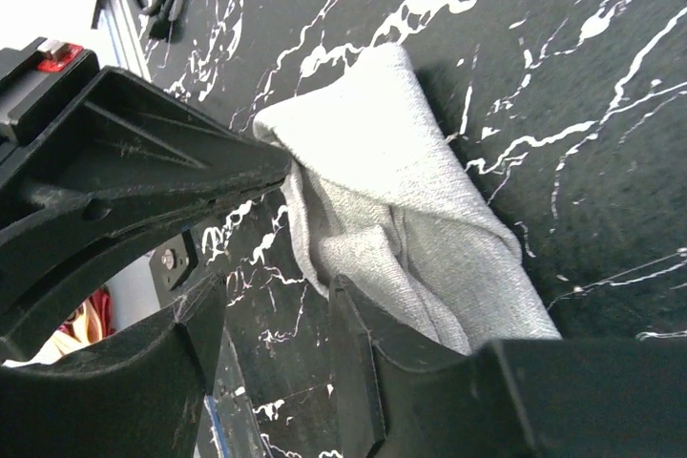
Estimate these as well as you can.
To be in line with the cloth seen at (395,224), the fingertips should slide 4.8 cm right.
